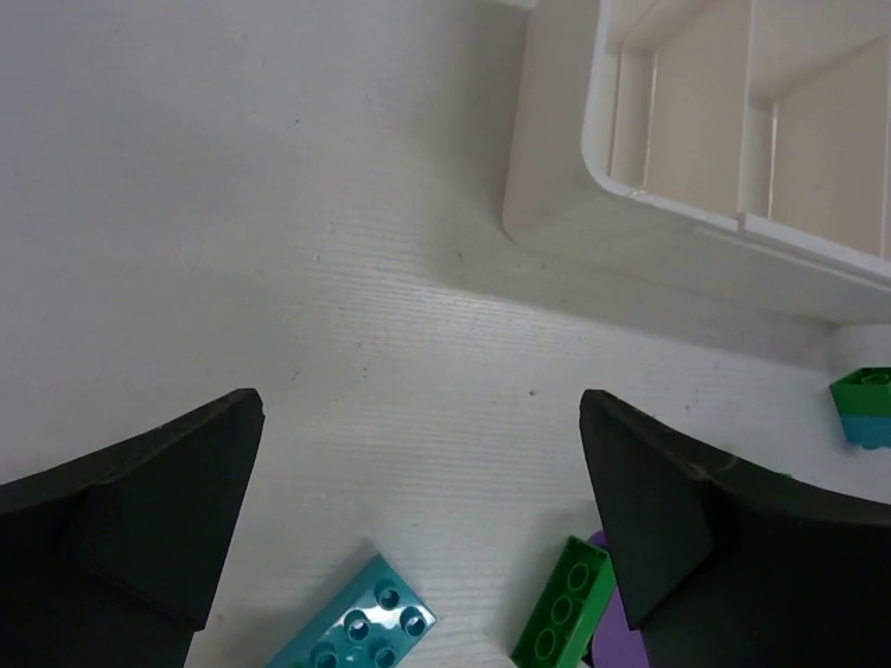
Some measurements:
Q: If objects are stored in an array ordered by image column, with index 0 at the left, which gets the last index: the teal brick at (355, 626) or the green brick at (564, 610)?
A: The green brick.
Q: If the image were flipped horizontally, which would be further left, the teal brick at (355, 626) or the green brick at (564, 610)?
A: The green brick.
